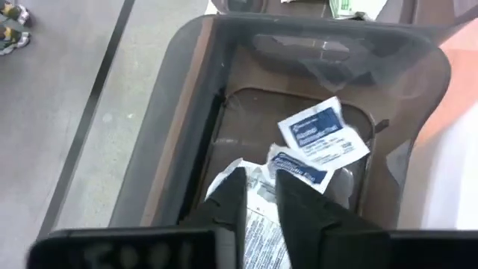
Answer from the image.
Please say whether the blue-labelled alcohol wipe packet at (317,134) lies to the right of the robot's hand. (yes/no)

Yes

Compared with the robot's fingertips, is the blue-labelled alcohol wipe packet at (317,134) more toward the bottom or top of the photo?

Top

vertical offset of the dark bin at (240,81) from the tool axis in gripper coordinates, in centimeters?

Up 2.9 centimeters

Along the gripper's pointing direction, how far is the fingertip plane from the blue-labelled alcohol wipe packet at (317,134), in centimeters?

7.6 centimeters

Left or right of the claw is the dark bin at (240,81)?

Left

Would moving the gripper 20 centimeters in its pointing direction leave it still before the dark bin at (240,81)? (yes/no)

No

